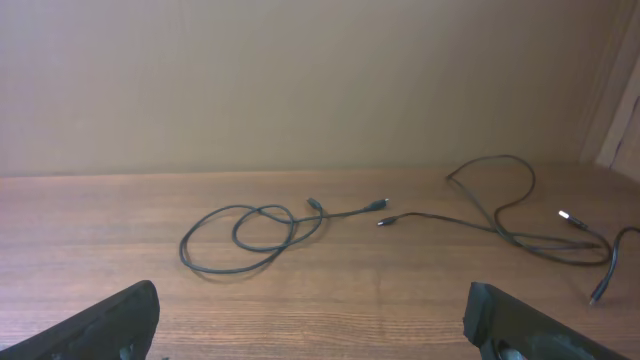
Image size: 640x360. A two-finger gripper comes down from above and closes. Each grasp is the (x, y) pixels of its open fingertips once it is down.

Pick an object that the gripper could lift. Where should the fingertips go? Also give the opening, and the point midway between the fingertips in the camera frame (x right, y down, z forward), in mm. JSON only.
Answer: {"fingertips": [[593, 267], [625, 279]], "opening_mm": 26, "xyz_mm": [318, 102, 350]}

